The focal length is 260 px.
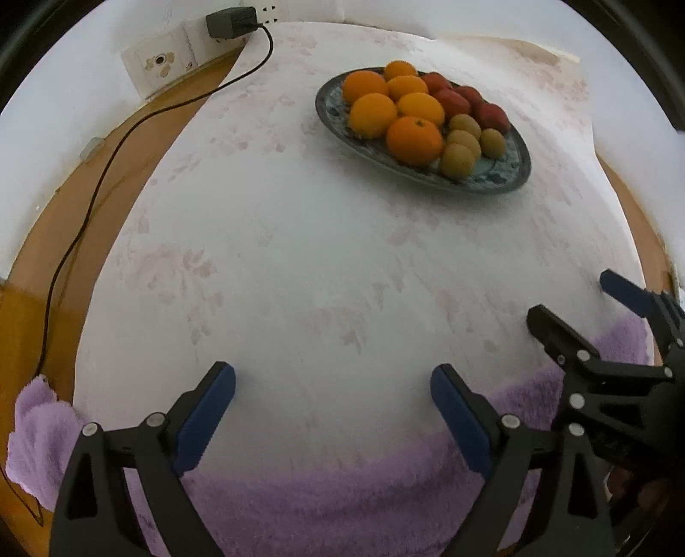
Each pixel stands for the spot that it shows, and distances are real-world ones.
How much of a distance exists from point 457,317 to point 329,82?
20.6cm

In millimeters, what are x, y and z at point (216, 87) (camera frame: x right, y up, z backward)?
(-134, 236, -209)

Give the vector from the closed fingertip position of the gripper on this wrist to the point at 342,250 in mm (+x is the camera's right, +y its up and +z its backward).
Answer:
(5, 57, -6)

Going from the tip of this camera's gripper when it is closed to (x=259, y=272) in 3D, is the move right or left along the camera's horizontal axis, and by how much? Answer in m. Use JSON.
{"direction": "left", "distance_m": 0.038}

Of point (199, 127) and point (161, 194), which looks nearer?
point (161, 194)

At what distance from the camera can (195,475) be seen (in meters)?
0.092

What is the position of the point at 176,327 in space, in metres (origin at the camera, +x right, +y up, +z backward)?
(-0.084, -0.019, -0.122)

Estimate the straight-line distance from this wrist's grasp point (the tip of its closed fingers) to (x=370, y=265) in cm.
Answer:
5.3

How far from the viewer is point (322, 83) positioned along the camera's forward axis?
0.198m

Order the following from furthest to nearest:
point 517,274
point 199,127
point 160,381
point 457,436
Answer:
point 199,127, point 517,274, point 160,381, point 457,436

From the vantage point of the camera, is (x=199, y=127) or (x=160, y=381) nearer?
(x=160, y=381)

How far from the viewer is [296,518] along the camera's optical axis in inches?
3.15

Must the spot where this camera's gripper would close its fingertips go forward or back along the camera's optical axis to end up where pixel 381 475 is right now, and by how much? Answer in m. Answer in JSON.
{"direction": "back", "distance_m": 0.038}

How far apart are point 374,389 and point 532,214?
0.172 m

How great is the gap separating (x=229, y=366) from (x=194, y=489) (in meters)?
0.066

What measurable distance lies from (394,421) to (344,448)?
26mm

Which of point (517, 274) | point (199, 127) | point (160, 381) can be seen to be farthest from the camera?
point (199, 127)

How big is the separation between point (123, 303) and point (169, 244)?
4.9 cm

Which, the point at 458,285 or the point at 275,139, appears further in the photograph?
the point at 275,139

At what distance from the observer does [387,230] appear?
0.141 meters

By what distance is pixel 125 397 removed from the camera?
10.8 cm

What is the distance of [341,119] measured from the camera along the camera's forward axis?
163 millimetres

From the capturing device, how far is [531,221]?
0.147 meters

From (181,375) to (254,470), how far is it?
0.197 feet

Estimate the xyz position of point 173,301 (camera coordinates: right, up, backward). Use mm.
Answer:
(-89, -4, -127)

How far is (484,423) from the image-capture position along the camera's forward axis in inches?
2.60

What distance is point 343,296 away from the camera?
0.128 m
